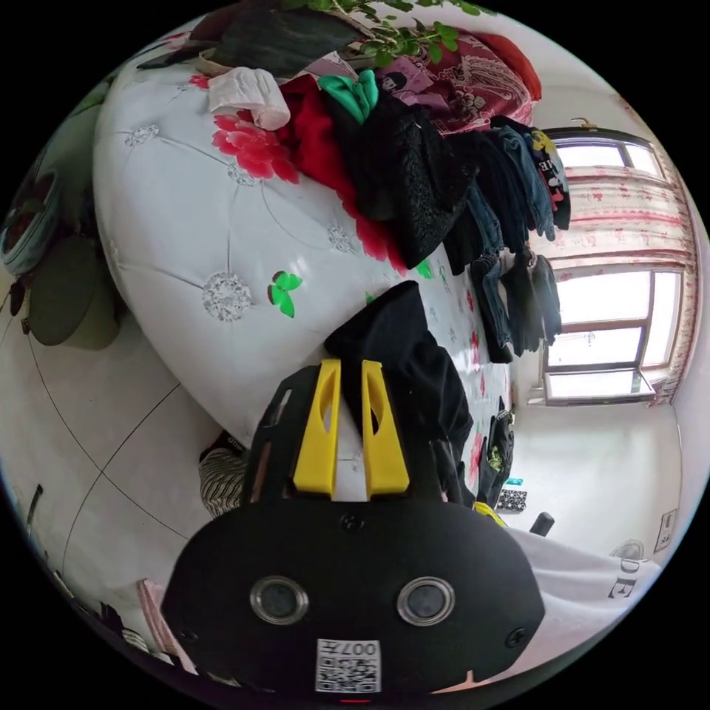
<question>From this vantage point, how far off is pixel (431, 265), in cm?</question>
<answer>46.5 cm</answer>
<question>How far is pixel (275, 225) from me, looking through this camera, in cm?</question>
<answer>17.5 cm</answer>
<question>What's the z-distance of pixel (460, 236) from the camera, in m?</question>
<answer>0.553 m</answer>
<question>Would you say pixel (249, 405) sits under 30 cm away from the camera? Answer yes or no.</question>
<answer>yes</answer>
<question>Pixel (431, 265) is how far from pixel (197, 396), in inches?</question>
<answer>20.5 in</answer>
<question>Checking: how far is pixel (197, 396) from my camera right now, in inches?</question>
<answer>5.8 in</answer>
